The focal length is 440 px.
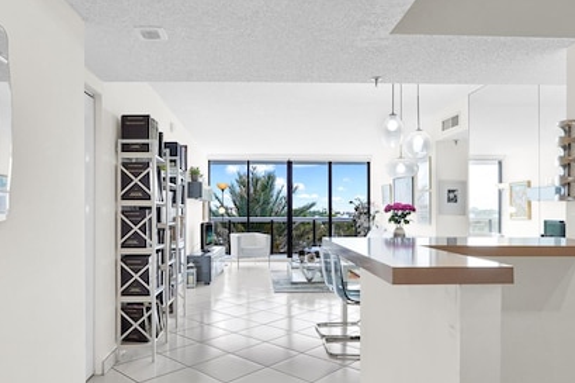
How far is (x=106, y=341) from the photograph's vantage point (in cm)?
336

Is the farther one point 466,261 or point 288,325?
point 288,325

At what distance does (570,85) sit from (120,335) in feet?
12.4

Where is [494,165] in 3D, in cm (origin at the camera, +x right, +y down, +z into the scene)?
(311, -38, 682)

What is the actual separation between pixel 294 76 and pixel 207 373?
2.37 metres

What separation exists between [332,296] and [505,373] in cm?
382

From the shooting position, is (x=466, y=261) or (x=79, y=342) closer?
(x=466, y=261)

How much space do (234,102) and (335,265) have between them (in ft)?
9.98

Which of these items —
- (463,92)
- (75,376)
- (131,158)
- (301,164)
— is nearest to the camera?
(75,376)

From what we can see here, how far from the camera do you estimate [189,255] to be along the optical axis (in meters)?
7.27

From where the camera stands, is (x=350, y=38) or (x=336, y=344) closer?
(x=350, y=38)

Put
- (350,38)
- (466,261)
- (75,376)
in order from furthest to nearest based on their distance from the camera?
(350,38) > (75,376) > (466,261)

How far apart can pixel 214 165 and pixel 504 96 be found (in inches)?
289

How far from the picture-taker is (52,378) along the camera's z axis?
1.88 metres

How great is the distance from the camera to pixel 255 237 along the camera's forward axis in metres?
9.78

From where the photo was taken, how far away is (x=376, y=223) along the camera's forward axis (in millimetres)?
10139

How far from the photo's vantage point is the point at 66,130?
2.10 m

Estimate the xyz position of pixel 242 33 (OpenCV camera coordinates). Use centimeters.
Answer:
(-26, -90, 251)

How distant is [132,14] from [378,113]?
16.7 feet

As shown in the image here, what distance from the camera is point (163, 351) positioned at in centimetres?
380

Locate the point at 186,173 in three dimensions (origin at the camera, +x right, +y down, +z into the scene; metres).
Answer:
(-1.38, -0.23, 5.88)

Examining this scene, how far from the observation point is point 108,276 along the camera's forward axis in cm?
349

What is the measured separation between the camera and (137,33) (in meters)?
2.47
